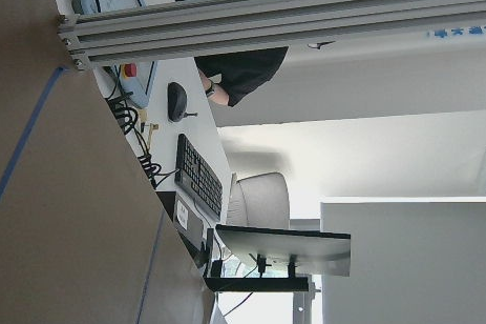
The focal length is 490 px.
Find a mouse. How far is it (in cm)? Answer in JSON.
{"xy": [176, 98], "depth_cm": 127.9}
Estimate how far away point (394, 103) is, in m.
2.356
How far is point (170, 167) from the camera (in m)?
1.286
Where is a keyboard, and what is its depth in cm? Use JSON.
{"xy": [195, 177], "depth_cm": 143.6}
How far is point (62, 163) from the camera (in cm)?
60.8
